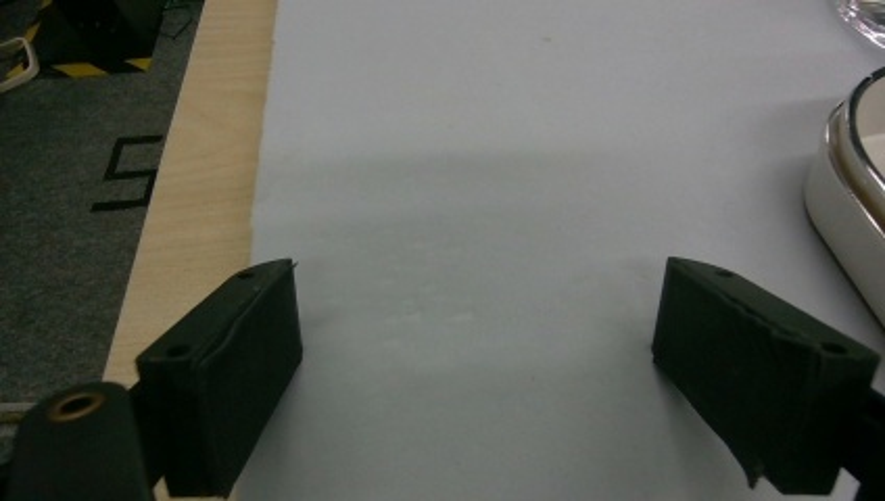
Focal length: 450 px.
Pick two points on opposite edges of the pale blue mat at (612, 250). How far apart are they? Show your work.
Real size ≈ 14.6 cm
Opposite edges: (253, 250), (825, 250)
Apparent size = 825 - 253 = 572 px
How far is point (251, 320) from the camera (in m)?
0.072
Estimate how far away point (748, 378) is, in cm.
6.7
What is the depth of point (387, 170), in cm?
12.9
